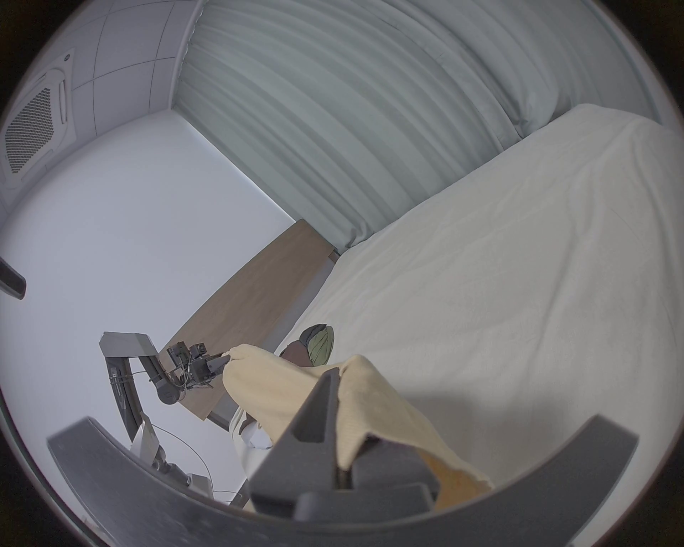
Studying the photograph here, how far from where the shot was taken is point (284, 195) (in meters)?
1.394

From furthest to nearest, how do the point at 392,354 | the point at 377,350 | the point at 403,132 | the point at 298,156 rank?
the point at 298,156
the point at 403,132
the point at 377,350
the point at 392,354

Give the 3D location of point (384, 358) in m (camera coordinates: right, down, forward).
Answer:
(0.097, 0.189, 0.389)

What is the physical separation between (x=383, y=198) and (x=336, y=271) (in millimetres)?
590

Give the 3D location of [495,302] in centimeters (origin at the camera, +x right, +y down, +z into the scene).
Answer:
(27.2, 5.0, 26.6)

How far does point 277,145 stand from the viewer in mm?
1155

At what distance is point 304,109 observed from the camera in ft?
2.985

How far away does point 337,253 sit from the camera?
1604 mm

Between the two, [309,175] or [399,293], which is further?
[309,175]

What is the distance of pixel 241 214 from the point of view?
1.298m

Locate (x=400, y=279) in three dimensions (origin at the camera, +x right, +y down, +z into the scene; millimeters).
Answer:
(193, 19, 590)

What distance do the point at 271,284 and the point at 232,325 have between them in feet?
1.198

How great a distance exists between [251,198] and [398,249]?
4.245 feet

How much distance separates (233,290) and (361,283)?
768mm

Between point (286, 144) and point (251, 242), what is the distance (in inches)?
29.96

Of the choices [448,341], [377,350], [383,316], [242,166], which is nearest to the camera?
[448,341]

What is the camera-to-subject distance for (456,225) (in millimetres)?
554

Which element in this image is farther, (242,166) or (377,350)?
(242,166)

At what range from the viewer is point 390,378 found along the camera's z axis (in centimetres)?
33.5

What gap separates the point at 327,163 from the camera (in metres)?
1.145

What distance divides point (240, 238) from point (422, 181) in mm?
1275

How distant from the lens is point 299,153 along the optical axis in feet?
3.728

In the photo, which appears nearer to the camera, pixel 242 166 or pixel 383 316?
pixel 383 316
